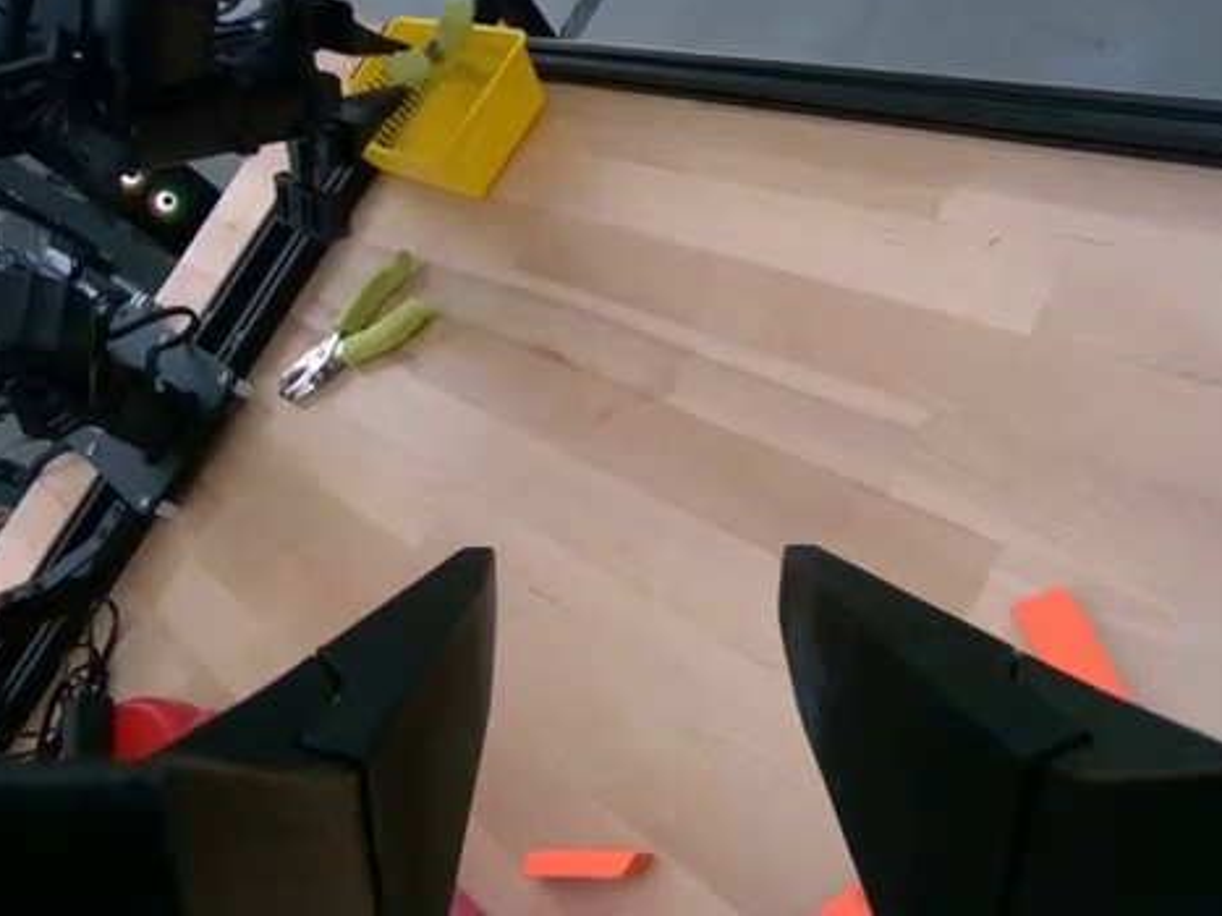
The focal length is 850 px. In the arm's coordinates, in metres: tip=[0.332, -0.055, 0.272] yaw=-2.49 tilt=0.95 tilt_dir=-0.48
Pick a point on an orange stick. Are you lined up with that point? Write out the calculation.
Orange stick: at (1055, 626)
Going straight down, the gripper lands at: (967, 780)
Gap right in the image ≈ 0.043 m
Gap up in the image ≈ 0.054 m
Image right, in the arm's axes = (cos(yaw), sin(yaw)) = (cos(-2.49), sin(-2.49)) = (-0.795, -0.606)
Image up, in the arm's axes = (-sin(yaw), cos(yaw)) = (0.606, -0.795)
Move = gap right * image right + gap up * image up = 0.043 * (-0.795, -0.606) + 0.054 * (0.606, -0.795) = (-0.001, -0.069) m
New position = tip + move = (0.332, -0.055) + (-0.001, -0.069) = (0.331, -0.124) m
Distance to move = sqrt((-0.001)^2 + (-0.069)^2) = 0.069 m
Lined up (within 0.02 m)? 0.069 >= 0.02, so no
